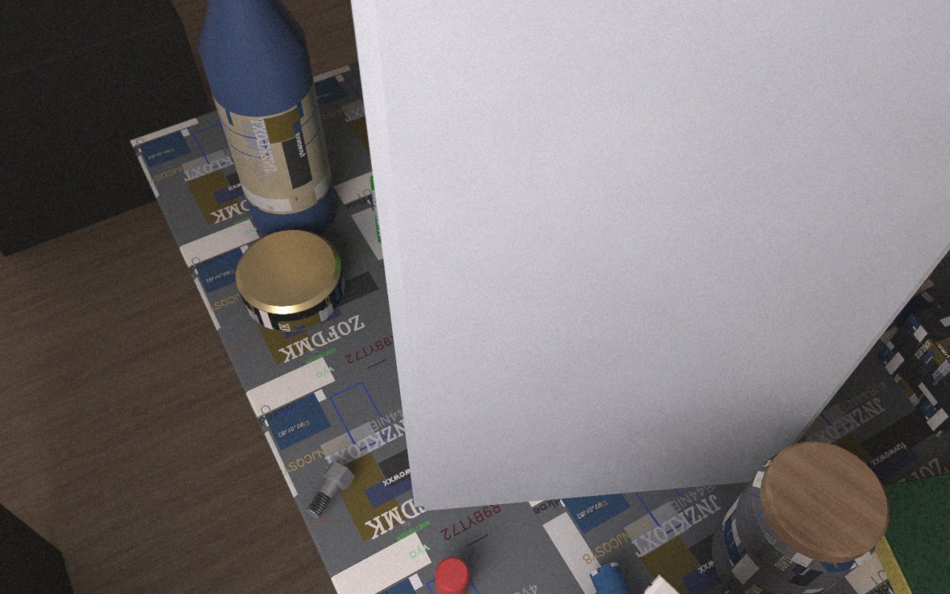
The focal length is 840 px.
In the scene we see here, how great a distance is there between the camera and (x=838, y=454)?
497 millimetres

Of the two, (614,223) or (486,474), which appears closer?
(614,223)

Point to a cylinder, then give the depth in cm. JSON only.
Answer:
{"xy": [452, 576], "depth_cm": 54.4}

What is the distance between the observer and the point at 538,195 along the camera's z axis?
0.327 m

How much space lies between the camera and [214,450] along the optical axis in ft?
4.682

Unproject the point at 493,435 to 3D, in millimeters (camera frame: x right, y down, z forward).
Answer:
(11, 84, 506)

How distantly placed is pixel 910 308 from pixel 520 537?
0.389 m

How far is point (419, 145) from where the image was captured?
0.298 meters

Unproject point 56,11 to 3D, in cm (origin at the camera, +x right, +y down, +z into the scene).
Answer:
(-73.4, -50.1, 146.6)

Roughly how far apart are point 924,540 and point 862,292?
0.832ft

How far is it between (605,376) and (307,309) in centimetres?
29.0

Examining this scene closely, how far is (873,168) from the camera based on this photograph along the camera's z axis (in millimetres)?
333

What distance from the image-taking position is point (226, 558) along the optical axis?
1324 millimetres

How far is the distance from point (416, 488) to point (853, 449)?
332 millimetres

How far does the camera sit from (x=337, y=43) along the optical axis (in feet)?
6.657

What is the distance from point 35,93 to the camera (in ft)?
4.679

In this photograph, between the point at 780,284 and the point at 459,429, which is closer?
the point at 780,284

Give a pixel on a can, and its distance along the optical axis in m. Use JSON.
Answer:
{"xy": [290, 280], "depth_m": 0.669}

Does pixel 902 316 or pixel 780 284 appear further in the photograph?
pixel 902 316
